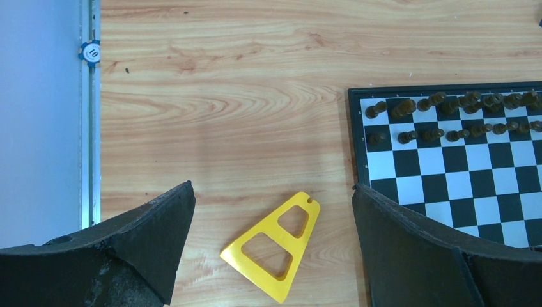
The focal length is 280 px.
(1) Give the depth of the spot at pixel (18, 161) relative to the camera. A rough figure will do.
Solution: 26 cm.
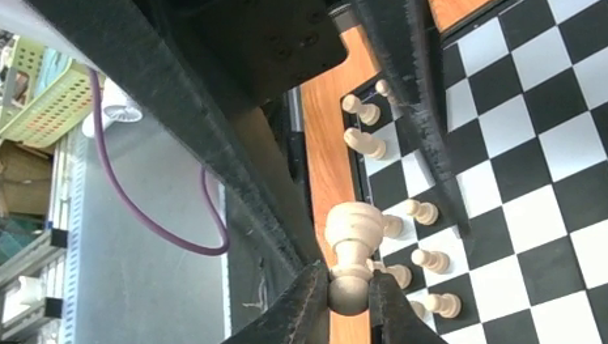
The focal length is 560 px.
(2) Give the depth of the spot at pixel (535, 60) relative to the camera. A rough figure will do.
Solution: 38 cm.
